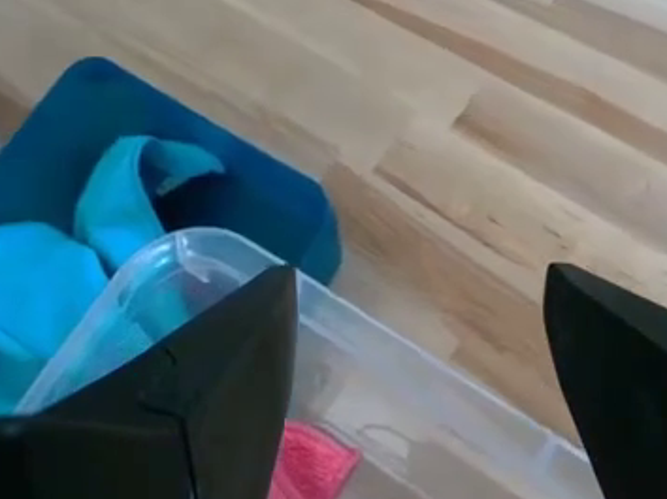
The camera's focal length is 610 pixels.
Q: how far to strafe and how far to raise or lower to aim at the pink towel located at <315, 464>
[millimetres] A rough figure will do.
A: The planar move that aligns the end effector with the pink towel located at <315, 464> is 38 millimeters to the left and 181 millimeters down.
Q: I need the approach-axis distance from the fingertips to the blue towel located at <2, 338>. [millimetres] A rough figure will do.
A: The blue towel located at <2, 338> lies ahead of the gripper tips, along the gripper axis, by 149 millimeters.
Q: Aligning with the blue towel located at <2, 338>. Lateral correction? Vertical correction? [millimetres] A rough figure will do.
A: In its own frame, the gripper should go toward the blue towel located at <2, 338> by 186 millimeters to the left and 113 millimeters down.
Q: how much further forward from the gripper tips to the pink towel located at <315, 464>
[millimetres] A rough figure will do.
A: Moving straight along its axis, the tool tip reaches the level of the pink towel located at <315, 464> after 140 millimeters.
